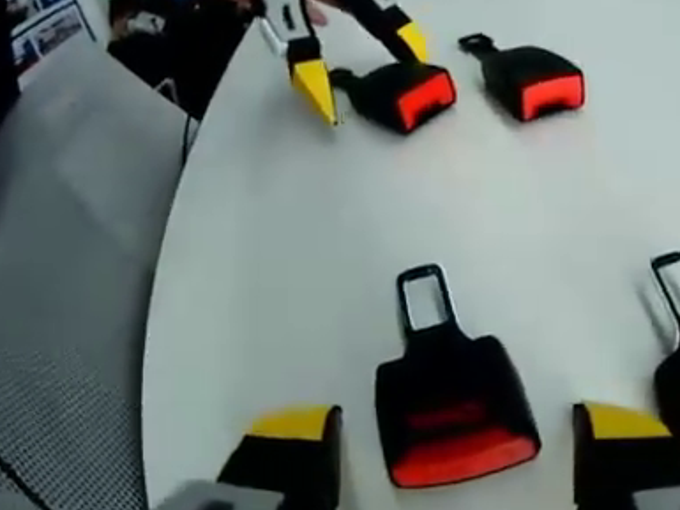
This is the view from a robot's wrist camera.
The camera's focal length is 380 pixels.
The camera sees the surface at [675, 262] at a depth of 4.1 inches.
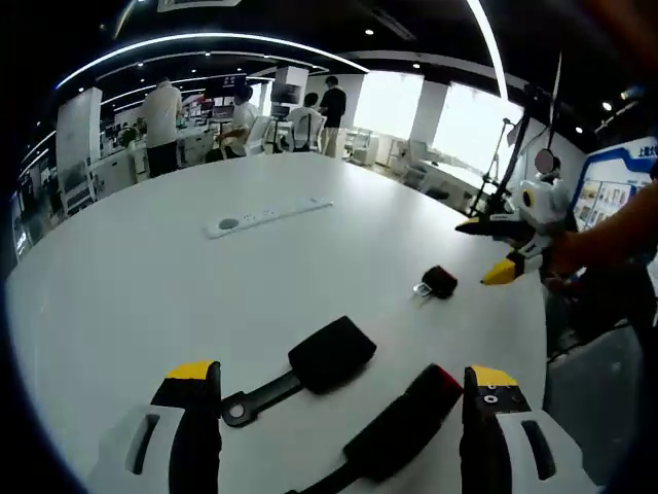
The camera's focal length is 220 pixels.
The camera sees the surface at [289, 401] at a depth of 6.5 inches.
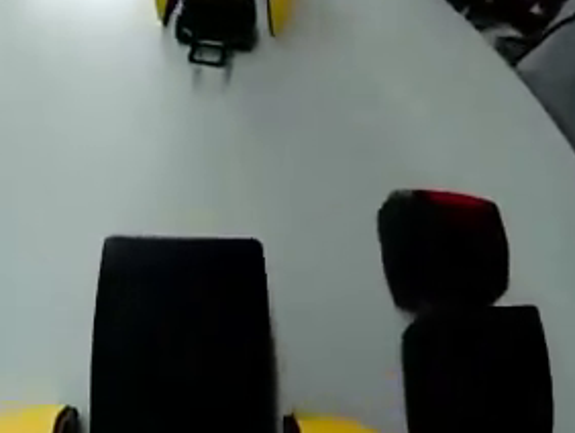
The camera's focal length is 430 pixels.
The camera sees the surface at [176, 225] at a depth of 6.8 inches.
